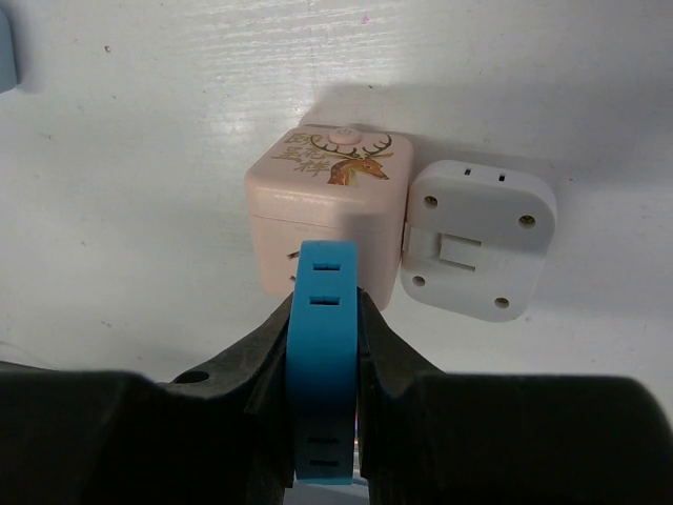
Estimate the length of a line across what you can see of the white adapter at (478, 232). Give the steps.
Actual size ≈ 6.5 cm
Endpoints: (464, 314), (490, 167)
Size in pixels = √((490 − 464)² + (314 − 167)²) = 149 px
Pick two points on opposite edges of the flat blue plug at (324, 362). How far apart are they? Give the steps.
Actual size ≈ 1.5 cm
Endpoints: (286, 361), (357, 363)
Size in pixels = √((357 − 286)² + (363 − 361)²) = 71 px
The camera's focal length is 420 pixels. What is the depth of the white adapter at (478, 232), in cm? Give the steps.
Depth = focal length × actual size / size in pixels = 420 × 6.5 / 149 = 18.3 cm
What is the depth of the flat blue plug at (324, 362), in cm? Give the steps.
Depth = focal length × actual size / size in pixels = 420 × 1.5 / 71 = 8.9 cm
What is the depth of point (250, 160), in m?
0.206
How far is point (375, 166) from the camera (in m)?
0.153
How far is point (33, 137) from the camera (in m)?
0.235
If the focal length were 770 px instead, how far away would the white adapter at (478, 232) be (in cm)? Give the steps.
Depth = focal length × actual size / size in pixels = 770 × 6.5 / 149 = 33.6 cm
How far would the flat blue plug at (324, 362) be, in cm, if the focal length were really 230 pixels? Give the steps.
Depth = focal length × actual size / size in pixels = 230 × 1.5 / 71 = 4.9 cm
